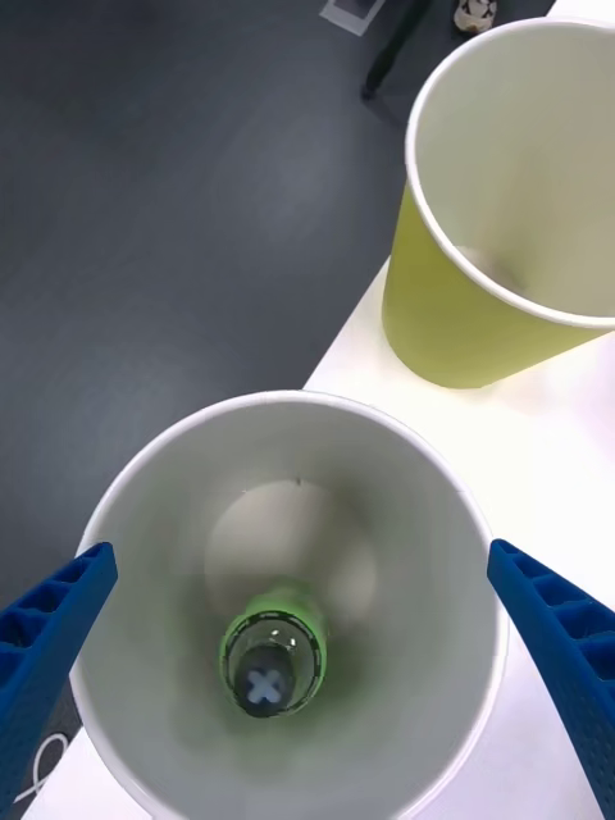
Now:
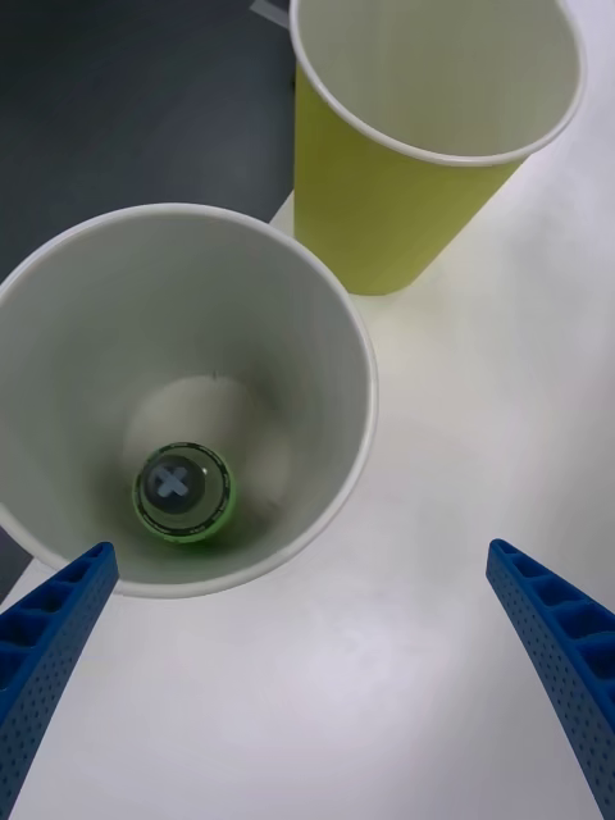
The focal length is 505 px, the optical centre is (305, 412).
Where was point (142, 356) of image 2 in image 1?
[230, 477]
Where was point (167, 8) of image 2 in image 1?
[236, 19]
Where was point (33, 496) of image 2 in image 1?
[136, 698]
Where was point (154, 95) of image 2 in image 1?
[222, 111]
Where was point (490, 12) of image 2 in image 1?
out of view
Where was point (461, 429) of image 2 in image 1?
[560, 541]
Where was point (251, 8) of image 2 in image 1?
[322, 14]
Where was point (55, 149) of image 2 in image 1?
[125, 170]
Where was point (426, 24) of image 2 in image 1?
[551, 121]
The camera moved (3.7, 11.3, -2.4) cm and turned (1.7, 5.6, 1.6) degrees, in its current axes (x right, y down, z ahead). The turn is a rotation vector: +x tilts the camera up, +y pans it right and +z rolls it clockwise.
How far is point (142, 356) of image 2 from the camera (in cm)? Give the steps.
Same point in image 1: (230, 477)
Lens distortion: small
Without the rotation = (230, 477) rotated by (-1.7, -5.6, -1.6) degrees = (180, 497)
Shift in y = 497 - 356 = 141 px
Pixels from centre = 497 - 412 = 85 px
Depth = (focal length * move down - pixels from centre * move ahead) / shift = (505 * 11.3 - 85 * (-2.4)) / 141 = (5706.5 - (-204)) / 141 = 5910.5 / 141 = 41.9 cm
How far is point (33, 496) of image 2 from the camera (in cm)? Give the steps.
Same point in image 1: (136, 698)
Lens distortion: small
Without the rotation = (136, 698) rotated by (-1.7, -5.6, -1.6) degrees = (84, 735)
Shift in y = 735 - 496 = 239 px
Pixels from centre = 735 - 412 = 323 px
Depth = (focal length * move down - pixels from centre * move ahead) / shift = (505 * 11.3 - 323 * (-2.4)) / 239 = (5706.5 - (-775.2)) / 239 = 6481.7 / 239 = 27.1 cm
